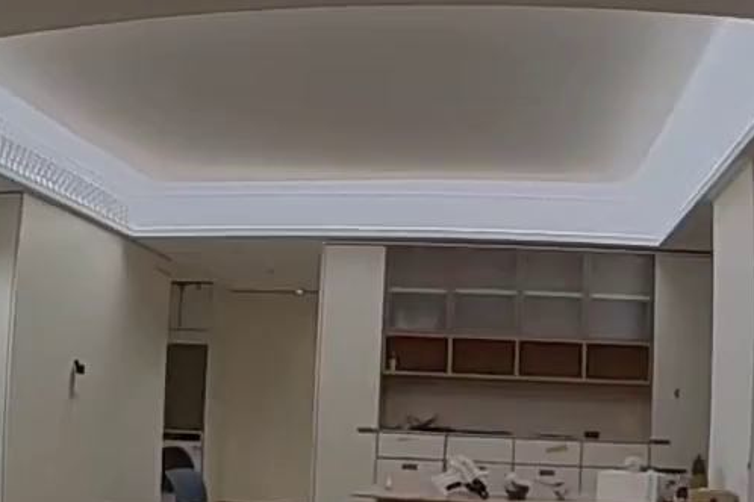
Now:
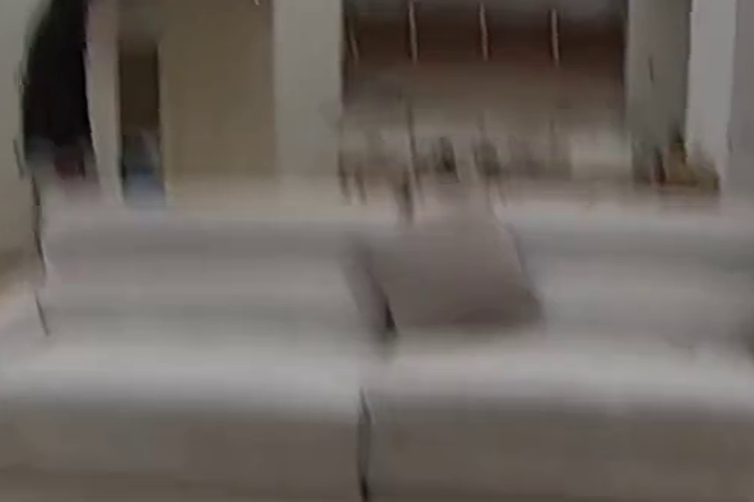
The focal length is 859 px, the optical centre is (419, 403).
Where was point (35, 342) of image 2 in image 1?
out of view
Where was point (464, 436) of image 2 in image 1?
out of view
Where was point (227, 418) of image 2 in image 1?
out of view
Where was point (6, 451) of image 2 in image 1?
out of view
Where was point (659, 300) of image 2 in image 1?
out of view
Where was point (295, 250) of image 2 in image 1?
out of view
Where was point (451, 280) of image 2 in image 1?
out of view
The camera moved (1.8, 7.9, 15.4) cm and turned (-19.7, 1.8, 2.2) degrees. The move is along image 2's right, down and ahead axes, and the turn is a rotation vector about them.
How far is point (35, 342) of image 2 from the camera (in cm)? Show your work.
In image 1: out of view, so can't triangulate
Depth by eye ≈ 230.5 cm
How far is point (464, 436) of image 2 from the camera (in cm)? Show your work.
In image 1: out of view, so can't triangulate
Depth by eye ≈ 203.5 cm
